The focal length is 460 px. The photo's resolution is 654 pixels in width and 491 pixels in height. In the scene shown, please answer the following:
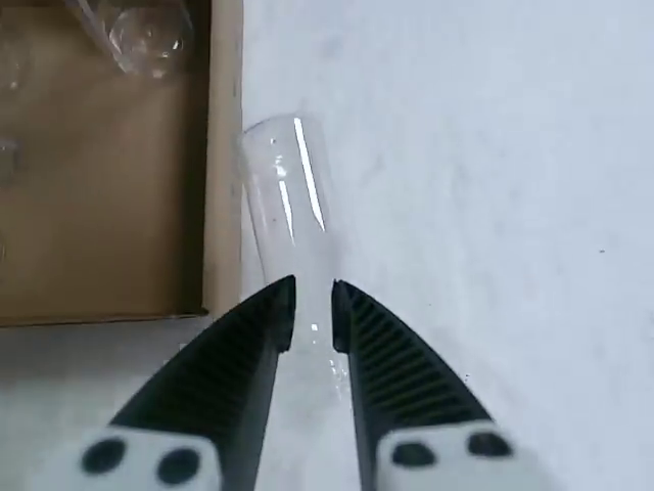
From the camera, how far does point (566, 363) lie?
209 mm

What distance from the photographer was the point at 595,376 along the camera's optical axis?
20.7 cm

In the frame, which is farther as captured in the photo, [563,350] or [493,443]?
[563,350]

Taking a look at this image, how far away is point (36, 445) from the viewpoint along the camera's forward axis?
19.8 cm

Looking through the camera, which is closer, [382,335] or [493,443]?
[493,443]

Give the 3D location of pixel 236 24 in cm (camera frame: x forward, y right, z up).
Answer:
(22.9, -5.0, 11.0)

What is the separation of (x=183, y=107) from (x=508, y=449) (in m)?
0.21

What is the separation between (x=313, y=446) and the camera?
0.20 meters

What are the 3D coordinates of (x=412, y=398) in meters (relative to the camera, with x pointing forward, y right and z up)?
(0.092, 0.015, -0.030)

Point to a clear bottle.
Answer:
[280, 194]

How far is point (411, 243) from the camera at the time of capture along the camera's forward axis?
22.0cm

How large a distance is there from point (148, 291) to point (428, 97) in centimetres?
16.5

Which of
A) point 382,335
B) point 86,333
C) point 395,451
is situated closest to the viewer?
point 395,451

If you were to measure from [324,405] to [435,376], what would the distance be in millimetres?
117

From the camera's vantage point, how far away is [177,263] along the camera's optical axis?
21.2 cm

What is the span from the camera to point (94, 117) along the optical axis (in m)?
0.23

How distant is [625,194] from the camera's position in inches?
8.92

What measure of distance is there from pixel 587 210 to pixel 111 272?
0.741 ft
